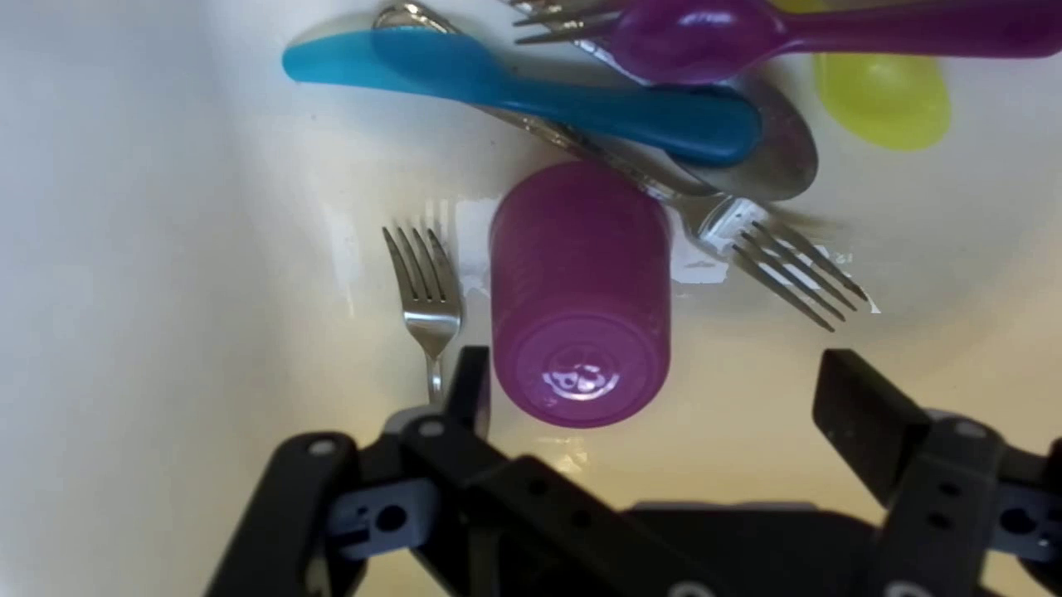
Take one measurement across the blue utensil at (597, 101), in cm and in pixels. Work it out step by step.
True size ~ 16.3 cm
Edge pixels: (305, 43), (760, 134)
Size in pixels = sqrt((760 - 305)**2 + (134 - 43)**2) = 464 px
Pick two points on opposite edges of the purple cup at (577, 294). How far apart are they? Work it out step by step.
True size ~ 6.0 cm
Edge pixels: (491, 294), (669, 294)
Size in pixels = 669 - 491 = 178 px
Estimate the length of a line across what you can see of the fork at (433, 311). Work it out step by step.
True size ~ 2.6 cm
Edge pixels: (403, 318), (460, 305)
Size in pixels = sqrt((460 - 403)**2 + (318 - 305)**2) = 58 px
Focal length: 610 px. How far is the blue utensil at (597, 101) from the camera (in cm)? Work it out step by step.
Distance from the camera = focal length * true size / size in pixels = 610 * 16.3 / 464 = 21.4 cm
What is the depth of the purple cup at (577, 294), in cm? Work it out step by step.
Distance from the camera = focal length * true size / size in pixels = 610 * 6.0 / 178 = 20.6 cm
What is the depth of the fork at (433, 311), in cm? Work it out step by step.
Distance from the camera = focal length * true size / size in pixels = 610 * 2.6 / 58 = 27.3 cm
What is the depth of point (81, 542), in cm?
17.8
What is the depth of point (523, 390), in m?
0.19
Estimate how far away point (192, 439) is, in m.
0.22
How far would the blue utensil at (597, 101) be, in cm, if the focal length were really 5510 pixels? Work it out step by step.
Distance from the camera = focal length * true size / size in pixels = 5510 * 16.3 / 464 = 193.6 cm
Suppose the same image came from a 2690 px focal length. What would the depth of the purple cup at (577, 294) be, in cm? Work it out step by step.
Distance from the camera = focal length * true size / size in pixels = 2690 * 6.0 / 178 = 90.7 cm
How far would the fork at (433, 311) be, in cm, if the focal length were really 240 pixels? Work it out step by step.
Distance from the camera = focal length * true size / size in pixels = 240 * 2.6 / 58 = 10.8 cm
